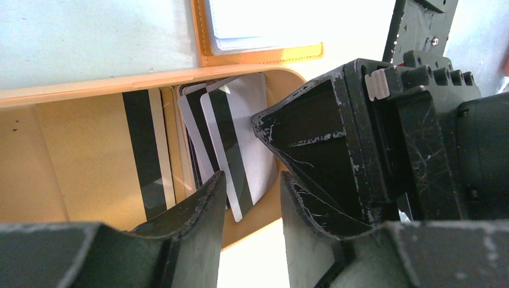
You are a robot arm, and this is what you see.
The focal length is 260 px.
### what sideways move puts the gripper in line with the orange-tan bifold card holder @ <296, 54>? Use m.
0.032 m to the right, roughly.

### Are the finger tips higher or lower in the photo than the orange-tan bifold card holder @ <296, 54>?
The finger tips are lower in the photo.

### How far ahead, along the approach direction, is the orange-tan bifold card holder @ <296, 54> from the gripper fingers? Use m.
About 0.093 m.

